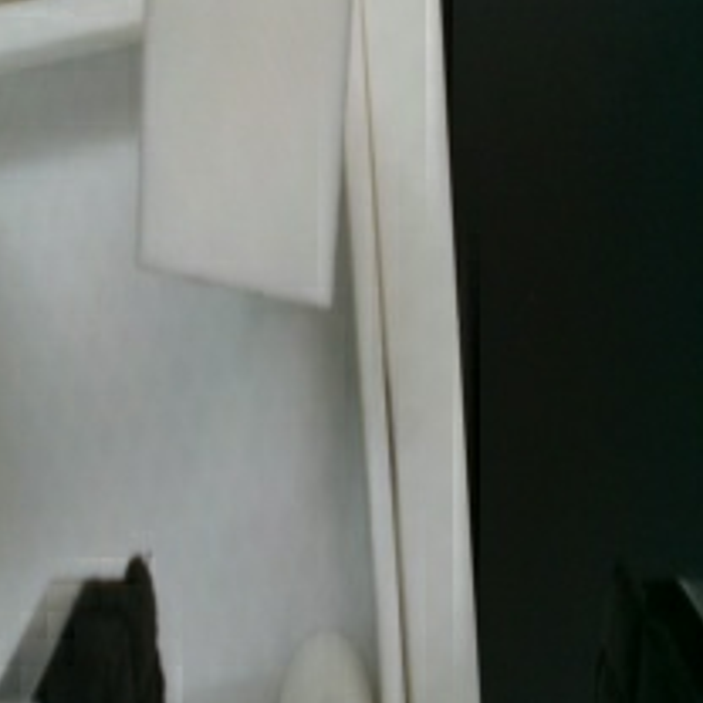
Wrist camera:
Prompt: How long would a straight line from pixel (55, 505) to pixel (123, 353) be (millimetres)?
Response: 37 mm.

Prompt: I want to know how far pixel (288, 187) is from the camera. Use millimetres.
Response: 86 mm.

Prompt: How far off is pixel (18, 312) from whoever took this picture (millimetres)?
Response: 170 mm.

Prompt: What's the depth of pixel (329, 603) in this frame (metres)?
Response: 0.187 m.

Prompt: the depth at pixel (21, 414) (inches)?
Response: 6.8 in.

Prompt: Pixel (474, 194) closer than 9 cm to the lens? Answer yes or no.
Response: No.

